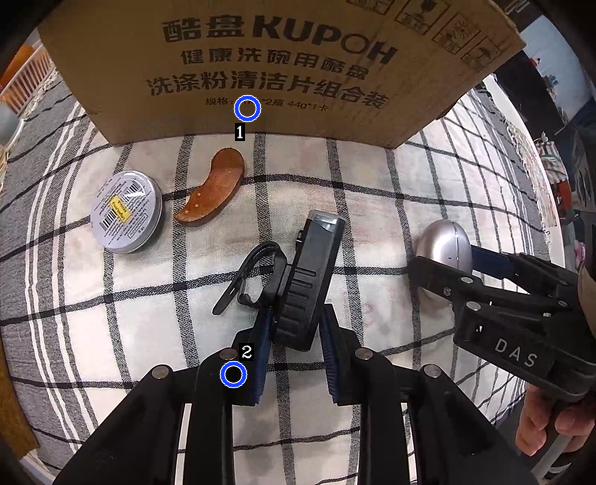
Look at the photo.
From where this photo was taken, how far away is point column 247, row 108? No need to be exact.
about 114 millimetres
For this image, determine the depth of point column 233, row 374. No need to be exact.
about 70 millimetres
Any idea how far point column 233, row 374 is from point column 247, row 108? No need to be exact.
about 136 millimetres
